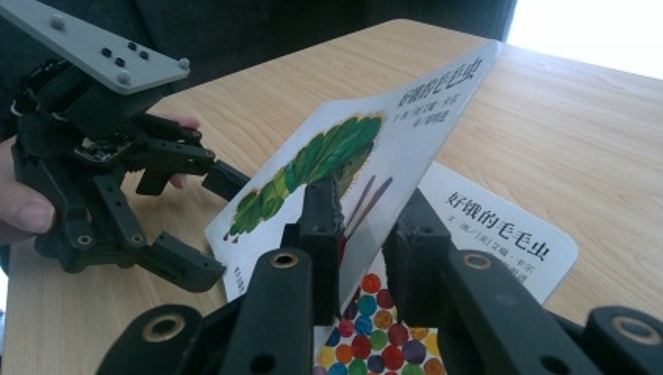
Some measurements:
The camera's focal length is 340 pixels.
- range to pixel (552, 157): 28.0 centimeters
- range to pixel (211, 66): 113.6 centimeters
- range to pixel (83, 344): 19.8 centimeters
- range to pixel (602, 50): 101.9 centimeters
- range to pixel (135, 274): 23.4 centimeters
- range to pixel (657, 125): 29.7 centimeters
